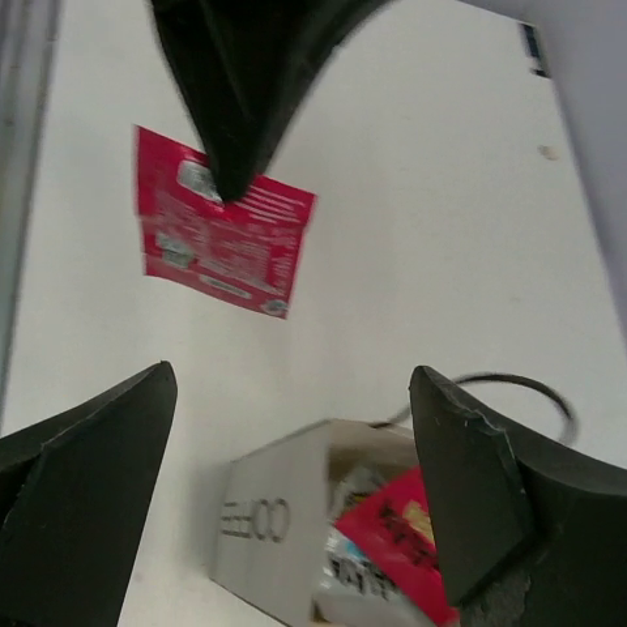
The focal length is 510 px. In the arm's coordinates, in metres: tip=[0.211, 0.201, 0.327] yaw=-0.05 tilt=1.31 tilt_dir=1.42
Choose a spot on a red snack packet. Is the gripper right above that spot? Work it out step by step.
Red snack packet: at (233, 251)
Where the gripper would land: (165, 480)
Error right in the picture ≈ -0.003 m
Error up in the picture ≈ 0.090 m
Picture right, in the arm's axes = (cos(yaw), sin(yaw)) = (cos(-0.05), sin(-0.05)) = (0.999, -0.050)
Picture up, in the arm's axes = (-sin(yaw), cos(yaw)) = (0.050, 0.999)
Move = error right * picture right + error up * picture up = -0.003 * (0.999, -0.050) + 0.090 * (0.050, 0.999) = (0.002, 0.090) m
New position = tip + move = (0.211, 0.201) + (0.002, 0.090) = (0.213, 0.291) m
Length of the move = sqrt(0.002^2 + 0.090^2) = 0.090 m
Lined up (within 0.02 m)? 0.090 >= 0.02, so no
